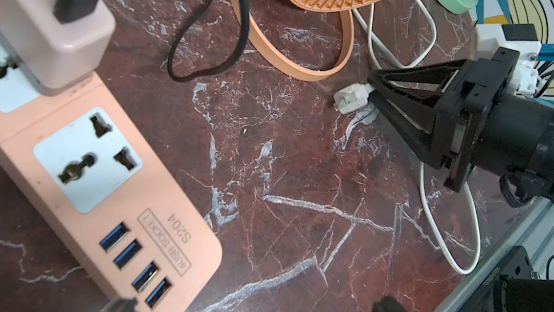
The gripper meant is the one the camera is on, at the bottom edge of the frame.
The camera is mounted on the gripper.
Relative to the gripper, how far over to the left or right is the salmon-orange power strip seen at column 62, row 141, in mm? Approximately 83 mm to the left.
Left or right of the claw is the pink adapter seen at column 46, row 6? Left, judging by the image.
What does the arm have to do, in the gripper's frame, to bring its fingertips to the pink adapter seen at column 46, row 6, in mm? The TCP reaches the pink adapter seen at column 46, row 6 after a tool-frame translation of 70 mm to the left, 67 mm up and 57 mm forward.
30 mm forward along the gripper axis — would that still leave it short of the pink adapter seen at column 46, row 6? Yes
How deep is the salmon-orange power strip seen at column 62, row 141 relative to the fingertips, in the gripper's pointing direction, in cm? The salmon-orange power strip seen at column 62, row 141 is 6.6 cm ahead.
